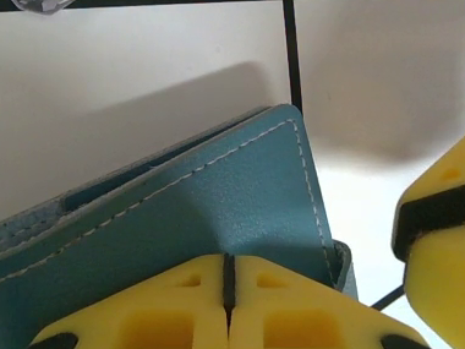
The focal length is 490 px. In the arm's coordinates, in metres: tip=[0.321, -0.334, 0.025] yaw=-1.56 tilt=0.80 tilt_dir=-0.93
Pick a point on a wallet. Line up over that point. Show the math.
Wallet: pixel (233, 190)
Going straight down, the gripper lands at: (177, 257)
Error right in the picture ≈ 0.002 m
Error up in the picture ≈ 0.017 m
Picture right, in the arm's axes = (cos(yaw), sin(yaw)) = (cos(-1.56), sin(-1.56)) = (0.011, -1.000)
Picture up, in the arm's axes = (-sin(yaw), cos(yaw)) = (1.000, 0.011)
Move = error right * picture right + error up * picture up = 0.002 * (0.011, -1.000) + 0.017 * (1.000, 0.011) = (0.017, -0.002) m
Target = tip + move = (0.321, -0.334) + (0.017, -0.002) = (0.338, -0.336) m
Length of the move = sqrt(0.017^2 + (-0.002)^2) = 0.017 m
Already lined up (within 0.02 m)? 0.017 < 0.02, so yes
